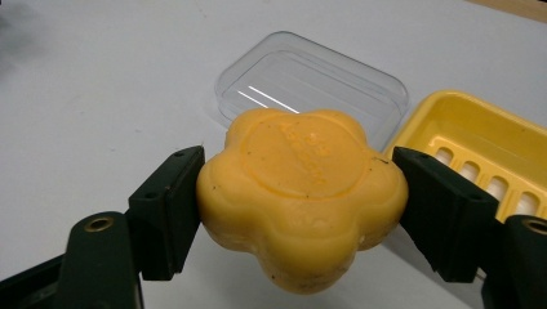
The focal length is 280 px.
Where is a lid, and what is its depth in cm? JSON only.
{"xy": [310, 77], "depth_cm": 23.9}
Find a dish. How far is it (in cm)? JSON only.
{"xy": [477, 155], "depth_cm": 18.4}
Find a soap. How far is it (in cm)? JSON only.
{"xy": [301, 193], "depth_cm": 6.9}
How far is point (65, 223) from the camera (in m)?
0.172
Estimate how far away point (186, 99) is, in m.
0.227
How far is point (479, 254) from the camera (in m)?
0.069
